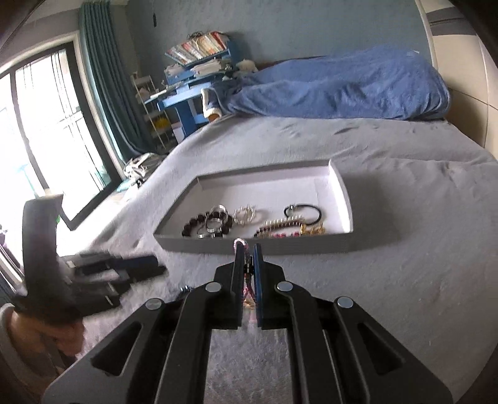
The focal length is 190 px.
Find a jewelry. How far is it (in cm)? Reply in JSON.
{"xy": [249, 212], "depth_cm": 31.7}
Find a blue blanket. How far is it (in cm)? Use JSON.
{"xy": [381, 82], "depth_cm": 61.3}
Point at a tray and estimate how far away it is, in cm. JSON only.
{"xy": [268, 188], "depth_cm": 36.7}
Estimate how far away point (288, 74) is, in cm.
95.6
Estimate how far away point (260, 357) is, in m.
0.138
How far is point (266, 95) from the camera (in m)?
0.905
